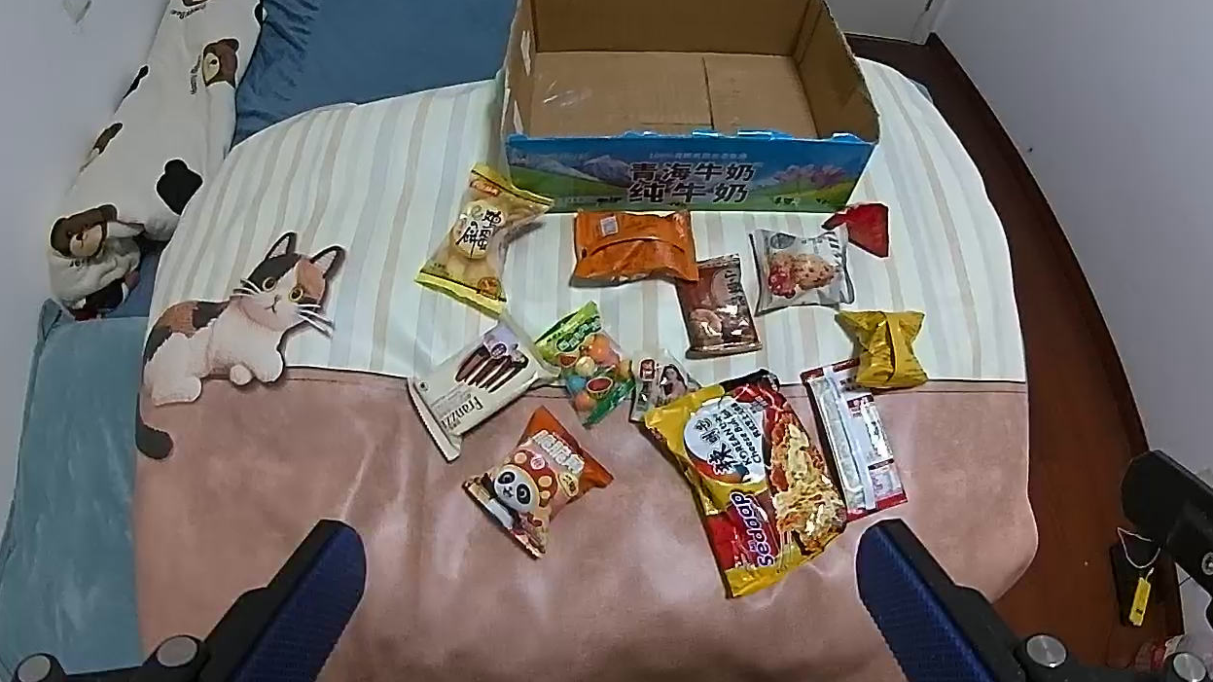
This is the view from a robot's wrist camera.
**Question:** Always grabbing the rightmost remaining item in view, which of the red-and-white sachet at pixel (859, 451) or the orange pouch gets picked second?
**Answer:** the orange pouch

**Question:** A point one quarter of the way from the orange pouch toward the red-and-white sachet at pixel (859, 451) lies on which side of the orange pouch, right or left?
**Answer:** right

